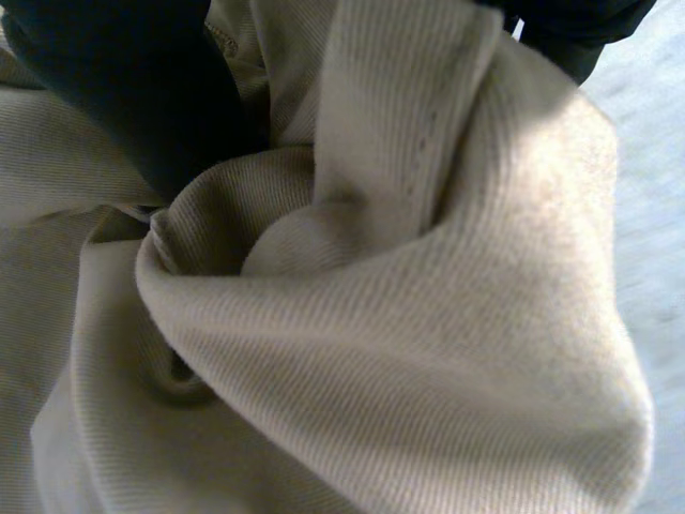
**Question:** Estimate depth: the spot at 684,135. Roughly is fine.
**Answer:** 53 cm

